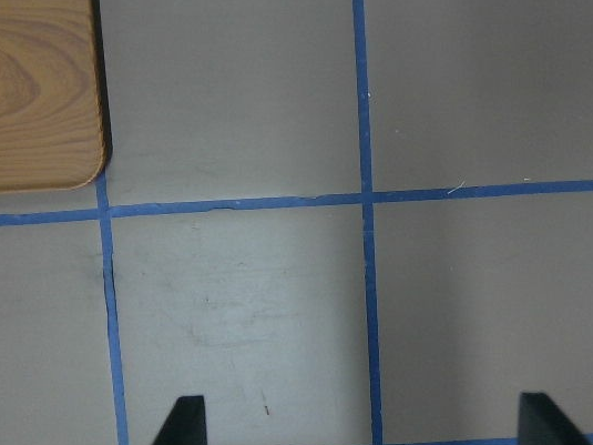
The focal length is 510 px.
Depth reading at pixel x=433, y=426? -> 479 mm
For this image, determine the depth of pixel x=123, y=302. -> 483 mm
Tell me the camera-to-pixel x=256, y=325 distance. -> 479 mm
